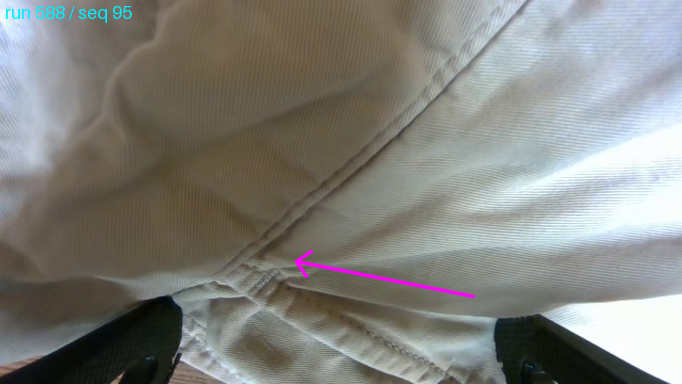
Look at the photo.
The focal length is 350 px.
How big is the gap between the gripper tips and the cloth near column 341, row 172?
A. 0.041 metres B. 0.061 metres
A
